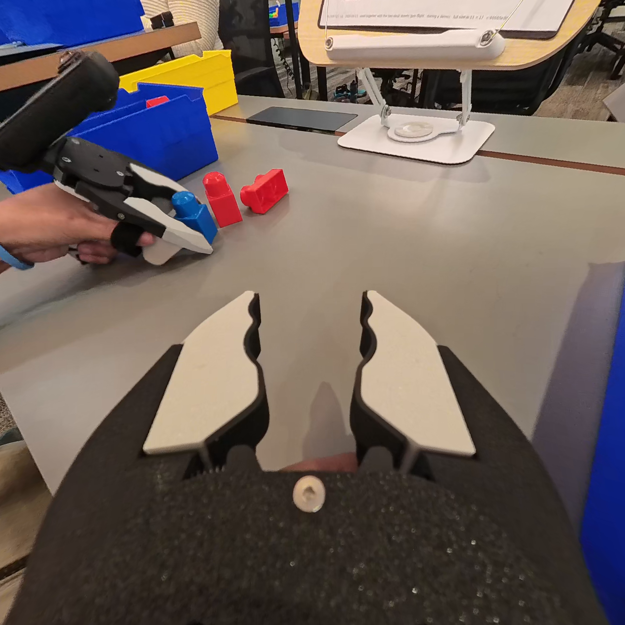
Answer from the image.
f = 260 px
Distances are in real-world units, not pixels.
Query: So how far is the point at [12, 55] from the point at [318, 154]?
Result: 683 mm
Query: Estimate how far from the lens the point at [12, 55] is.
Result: 540 mm
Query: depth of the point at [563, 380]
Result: 179 mm
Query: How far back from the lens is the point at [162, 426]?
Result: 65 mm
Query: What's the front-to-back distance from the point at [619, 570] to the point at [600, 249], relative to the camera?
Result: 131 mm
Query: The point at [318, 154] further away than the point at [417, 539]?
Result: Yes
